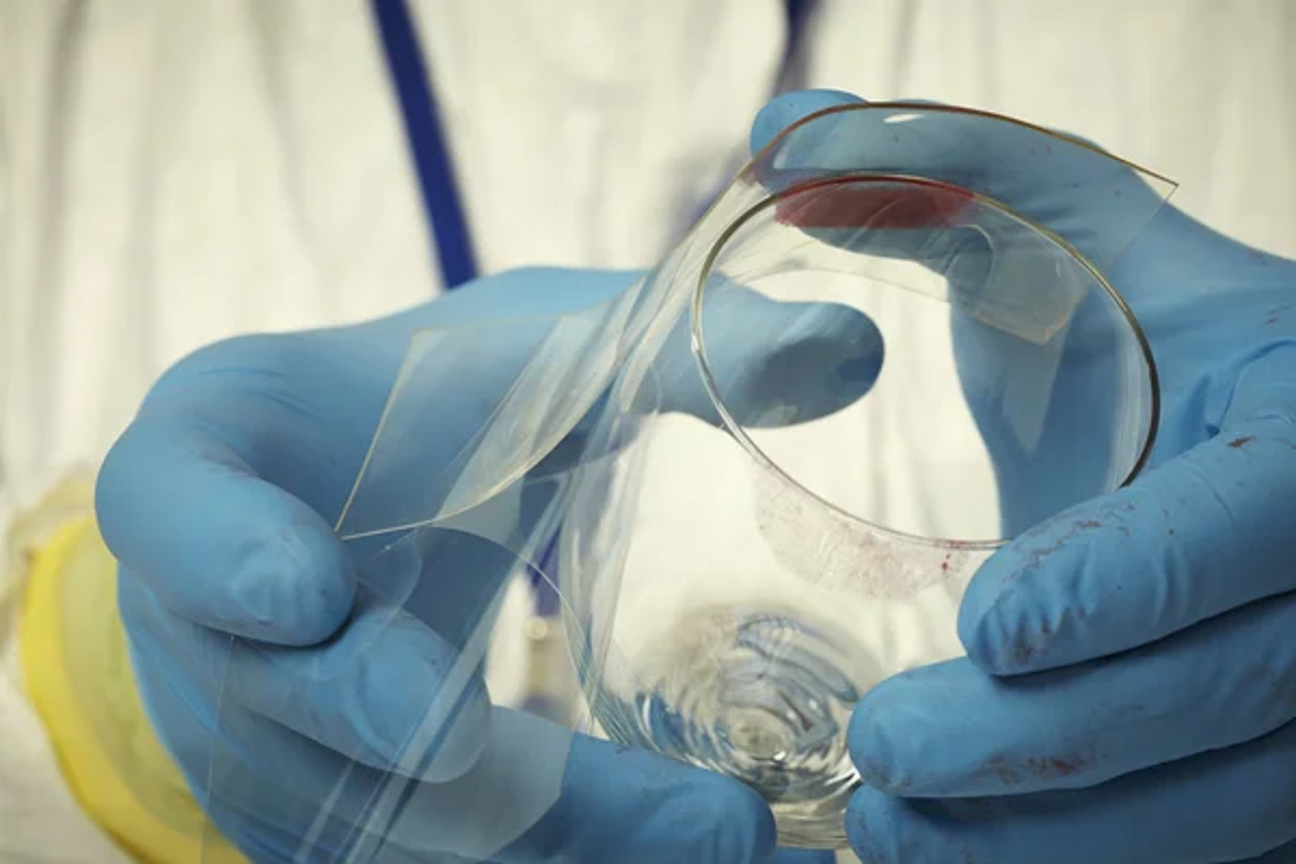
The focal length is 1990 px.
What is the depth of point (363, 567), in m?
0.27
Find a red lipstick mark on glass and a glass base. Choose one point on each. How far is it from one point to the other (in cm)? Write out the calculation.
Red lipstick mark on glass: at (871, 206), depth ≈ 29.3 cm
Glass base: at (754, 716), depth ≈ 29.5 cm
Gap in the image plane ≈ 7.7 cm
Depth gap = 29.5 − 29.3 = 0.2 cm
Total distance = √(gap in the image plane² + depth gap²) = √(7.7² + 0.2²) = 7.7 cm
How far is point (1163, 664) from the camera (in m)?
0.29
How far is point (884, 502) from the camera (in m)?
0.32
